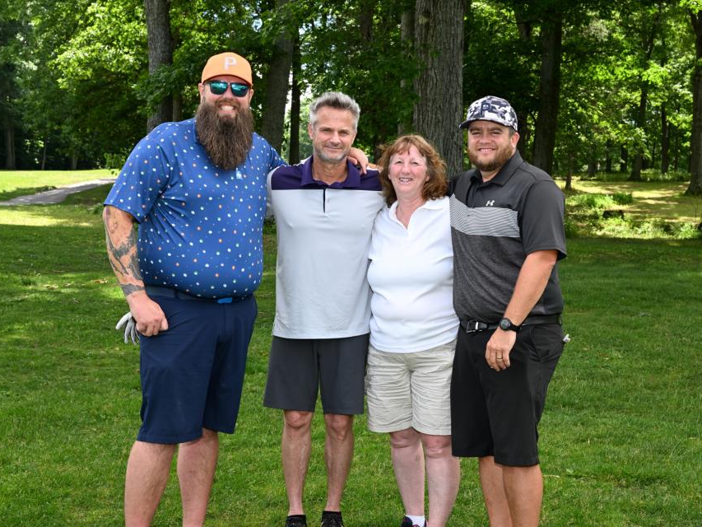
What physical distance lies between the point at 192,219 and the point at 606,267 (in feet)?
40.3

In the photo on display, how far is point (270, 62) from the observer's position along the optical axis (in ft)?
63.8

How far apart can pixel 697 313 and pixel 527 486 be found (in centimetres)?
800

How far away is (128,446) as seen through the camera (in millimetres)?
5484

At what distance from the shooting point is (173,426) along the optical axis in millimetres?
3557

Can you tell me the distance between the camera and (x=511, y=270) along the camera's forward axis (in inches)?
135

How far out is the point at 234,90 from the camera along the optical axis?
3.71 m

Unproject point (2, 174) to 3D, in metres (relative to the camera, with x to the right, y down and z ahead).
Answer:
(-19.49, -4.99, 46.34)

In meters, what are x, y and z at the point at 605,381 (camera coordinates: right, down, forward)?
(2.29, 1.06, 7.38)

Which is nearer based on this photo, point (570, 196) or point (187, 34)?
point (187, 34)

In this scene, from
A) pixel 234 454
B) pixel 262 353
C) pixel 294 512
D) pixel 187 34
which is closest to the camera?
pixel 294 512

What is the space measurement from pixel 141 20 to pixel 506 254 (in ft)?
74.6

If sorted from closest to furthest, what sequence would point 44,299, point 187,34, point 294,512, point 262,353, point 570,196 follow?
1. point 294,512
2. point 262,353
3. point 44,299
4. point 187,34
5. point 570,196

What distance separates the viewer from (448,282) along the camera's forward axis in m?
3.72

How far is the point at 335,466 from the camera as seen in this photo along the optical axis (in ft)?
13.6

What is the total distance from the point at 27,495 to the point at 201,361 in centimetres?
174

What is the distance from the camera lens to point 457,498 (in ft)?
15.4

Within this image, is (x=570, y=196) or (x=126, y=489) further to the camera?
(x=570, y=196)

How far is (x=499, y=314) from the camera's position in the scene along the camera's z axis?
3.43 metres

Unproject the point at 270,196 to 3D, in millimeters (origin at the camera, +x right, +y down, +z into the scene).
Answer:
(-392, -326, 4010)

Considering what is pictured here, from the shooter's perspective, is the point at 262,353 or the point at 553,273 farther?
the point at 262,353

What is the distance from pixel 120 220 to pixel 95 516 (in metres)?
1.83

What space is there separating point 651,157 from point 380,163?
5357 cm
